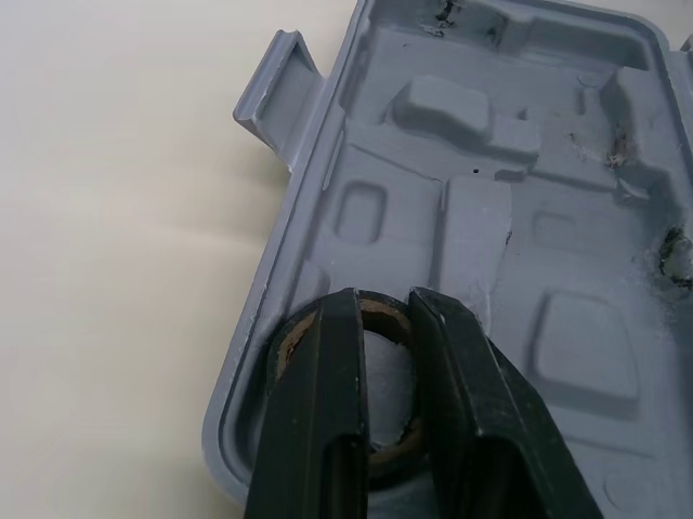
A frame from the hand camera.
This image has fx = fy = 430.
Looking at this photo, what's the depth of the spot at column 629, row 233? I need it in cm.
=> Approximately 12.9 cm
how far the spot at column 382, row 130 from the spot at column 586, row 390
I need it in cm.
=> Approximately 9.5 cm
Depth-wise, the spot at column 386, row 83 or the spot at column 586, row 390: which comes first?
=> The spot at column 586, row 390
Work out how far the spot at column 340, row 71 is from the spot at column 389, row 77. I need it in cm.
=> Approximately 3.3 cm
